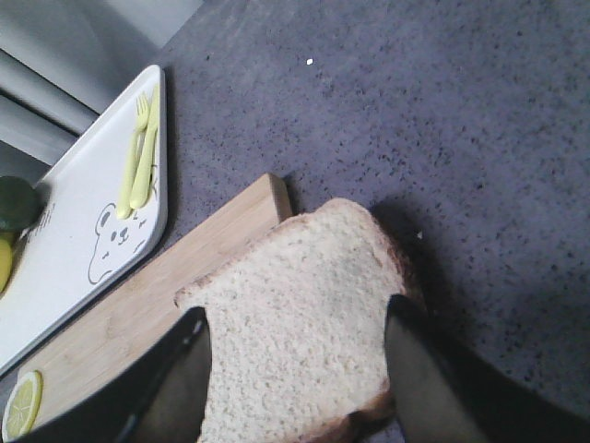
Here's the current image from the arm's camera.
If this photo were converted to a disparity image with closer points shown lighter, which would be darker, the pale yellow fork at <142, 106> or the bread at <296, 306>?
Answer: the pale yellow fork
If the camera's view of one object were obstructed by the other after lining them up, which would be doing the obstructing, the bread at <296, 306> or the pale yellow fork at <142, 106>?
Answer: the bread
Suppose the bread at <296, 306> and the pale yellow fork at <142, 106> swapped positions. From the camera's view, which side of the pale yellow fork at <142, 106> would the bread at <296, 306> sit on, right or left?
Answer: left
Turn the image a quarter turn counterclockwise. Which of the pale yellow fork at <142, 106> or the bread at <296, 306> would then be further right?
Answer: the bread
Suppose the gripper grabbed at its current spot and missed the pale yellow fork at <142, 106>; from the camera's view, was the miss to the left or right of the pale yellow fork at <142, 106>?
Answer: right
